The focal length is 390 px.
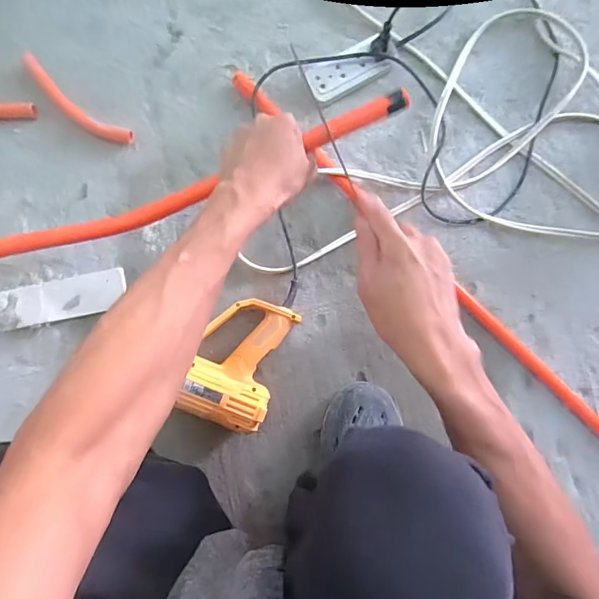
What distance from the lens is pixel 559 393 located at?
62.8cm

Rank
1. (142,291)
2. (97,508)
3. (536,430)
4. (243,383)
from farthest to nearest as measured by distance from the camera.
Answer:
(536,430) → (243,383) → (142,291) → (97,508)

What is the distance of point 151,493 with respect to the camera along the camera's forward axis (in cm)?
30.3

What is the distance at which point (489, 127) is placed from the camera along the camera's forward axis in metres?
0.678

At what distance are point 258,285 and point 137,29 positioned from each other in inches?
18.68

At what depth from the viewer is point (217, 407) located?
0.543 metres

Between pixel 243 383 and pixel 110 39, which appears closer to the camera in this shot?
pixel 243 383

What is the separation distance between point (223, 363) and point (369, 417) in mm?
231

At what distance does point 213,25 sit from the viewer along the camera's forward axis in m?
0.661

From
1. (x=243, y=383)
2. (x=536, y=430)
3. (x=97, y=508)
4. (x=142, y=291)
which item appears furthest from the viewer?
(x=536, y=430)

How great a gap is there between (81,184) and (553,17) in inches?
33.49

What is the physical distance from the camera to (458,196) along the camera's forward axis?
64.9 cm

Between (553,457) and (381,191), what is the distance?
52.8cm

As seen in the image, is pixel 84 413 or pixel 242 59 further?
pixel 242 59

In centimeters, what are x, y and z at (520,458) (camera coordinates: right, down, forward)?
(16.9, 12.2, 29.9)

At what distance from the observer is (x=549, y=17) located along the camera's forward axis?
2.232 feet

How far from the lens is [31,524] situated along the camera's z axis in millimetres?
189

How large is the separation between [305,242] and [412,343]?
1.177 ft

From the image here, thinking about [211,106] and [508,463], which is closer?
[508,463]

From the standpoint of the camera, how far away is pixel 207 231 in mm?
313

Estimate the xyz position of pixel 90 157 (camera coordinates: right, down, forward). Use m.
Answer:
(-0.336, -0.229, 0.629)

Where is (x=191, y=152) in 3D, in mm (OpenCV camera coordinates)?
(-178, -243, 644)

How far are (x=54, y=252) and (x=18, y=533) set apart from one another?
52.5 centimetres
